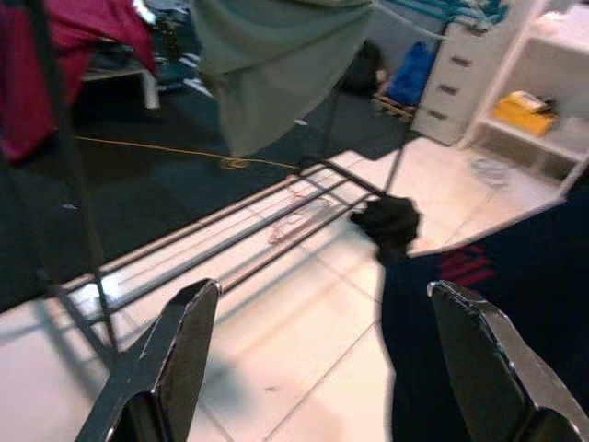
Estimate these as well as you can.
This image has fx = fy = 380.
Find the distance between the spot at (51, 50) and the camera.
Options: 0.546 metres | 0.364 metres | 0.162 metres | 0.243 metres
0.364 metres
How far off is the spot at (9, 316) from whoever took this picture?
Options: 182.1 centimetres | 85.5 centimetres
85.5 centimetres
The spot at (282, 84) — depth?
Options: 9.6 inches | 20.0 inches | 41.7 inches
20.0 inches
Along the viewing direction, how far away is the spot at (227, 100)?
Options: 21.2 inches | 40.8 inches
21.2 inches
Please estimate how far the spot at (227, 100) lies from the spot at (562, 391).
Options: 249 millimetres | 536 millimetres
536 millimetres
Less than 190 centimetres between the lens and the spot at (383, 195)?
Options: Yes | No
Yes
